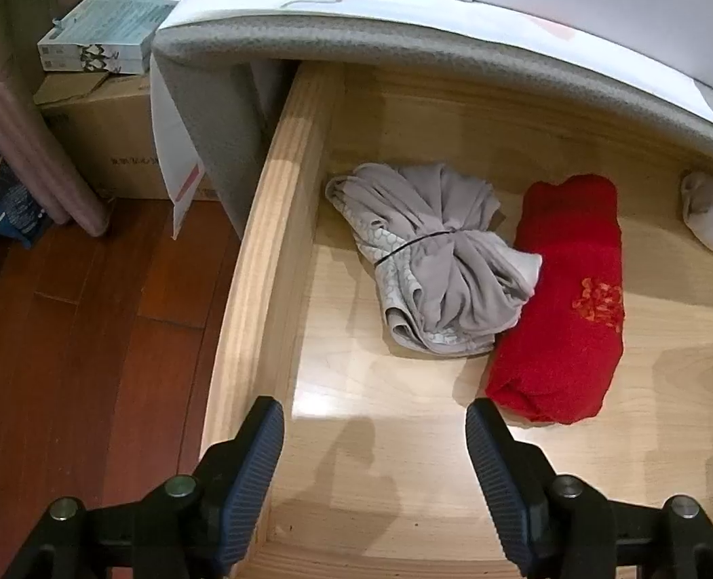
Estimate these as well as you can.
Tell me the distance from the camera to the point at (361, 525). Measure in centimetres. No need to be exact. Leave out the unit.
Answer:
17
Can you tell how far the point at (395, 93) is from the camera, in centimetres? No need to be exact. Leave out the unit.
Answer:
25
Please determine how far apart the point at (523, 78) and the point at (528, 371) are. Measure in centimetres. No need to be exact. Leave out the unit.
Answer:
12
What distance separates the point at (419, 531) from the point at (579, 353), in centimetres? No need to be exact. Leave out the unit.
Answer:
11
